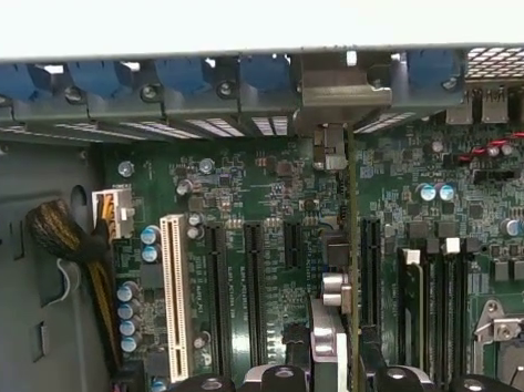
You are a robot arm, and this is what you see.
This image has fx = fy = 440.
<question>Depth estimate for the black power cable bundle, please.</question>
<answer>~0.159 meters.</answer>
